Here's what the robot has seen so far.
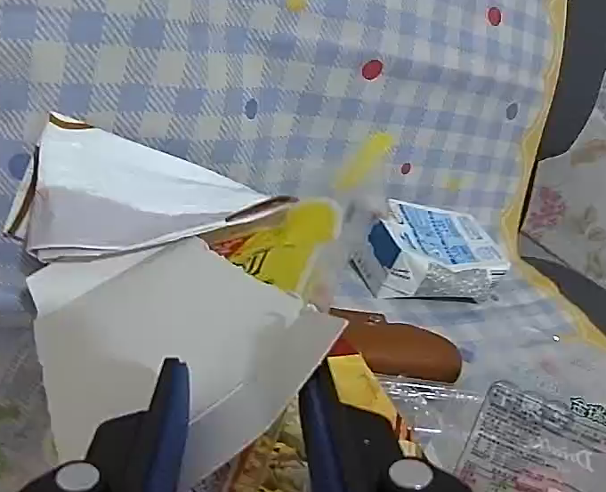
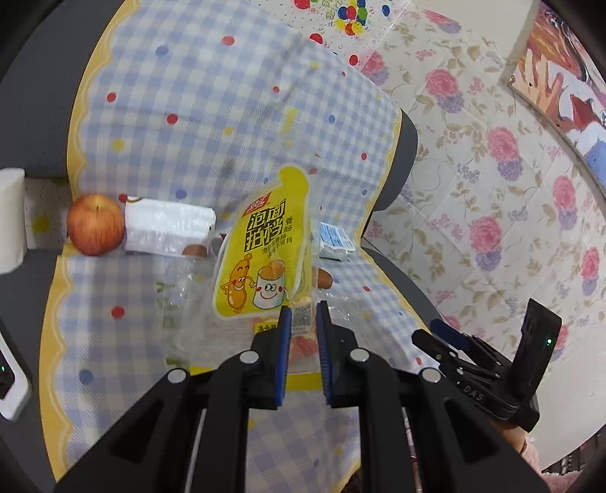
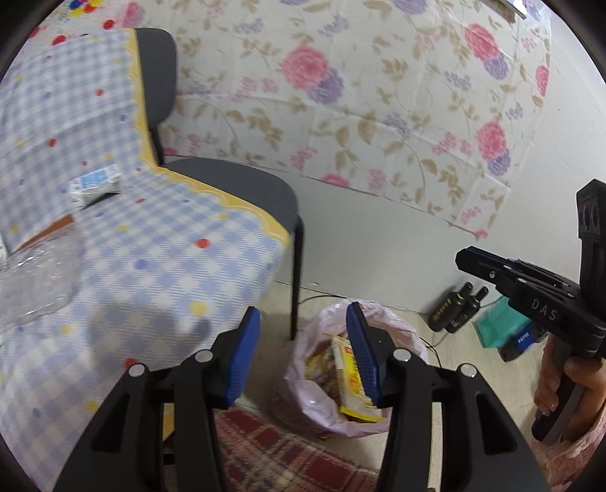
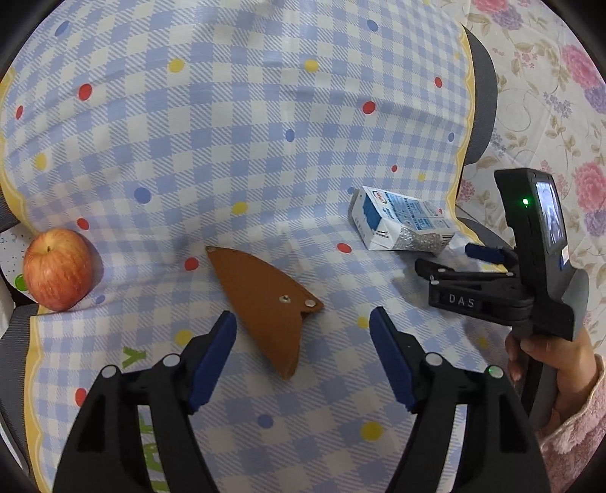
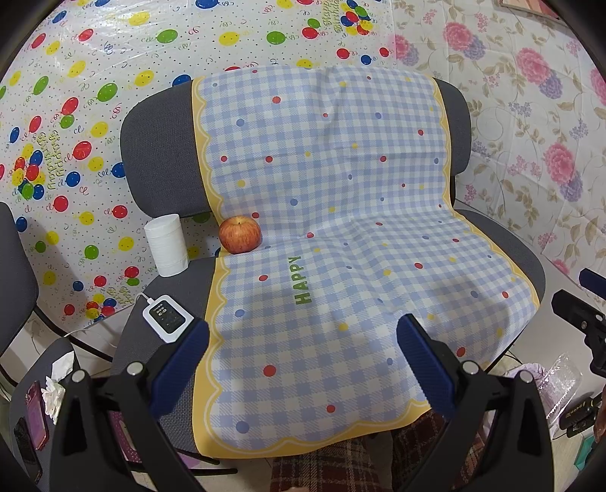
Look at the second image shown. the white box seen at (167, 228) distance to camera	0.257 m.
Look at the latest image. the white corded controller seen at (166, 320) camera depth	0.293 m.
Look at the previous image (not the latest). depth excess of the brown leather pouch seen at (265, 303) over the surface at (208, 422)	0.060 m.
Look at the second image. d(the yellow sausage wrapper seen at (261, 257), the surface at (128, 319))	0.157 m.
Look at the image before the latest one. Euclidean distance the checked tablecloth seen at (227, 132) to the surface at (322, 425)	0.203 m.
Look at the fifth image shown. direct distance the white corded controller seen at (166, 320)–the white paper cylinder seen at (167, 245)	0.147 m.
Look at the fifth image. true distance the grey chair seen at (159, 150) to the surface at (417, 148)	0.547 m.
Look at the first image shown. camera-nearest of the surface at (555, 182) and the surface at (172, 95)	The surface at (172, 95).
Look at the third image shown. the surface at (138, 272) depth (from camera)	0.188 m.
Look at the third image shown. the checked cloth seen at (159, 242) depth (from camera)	0.226 m.
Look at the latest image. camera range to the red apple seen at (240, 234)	0.416 m.
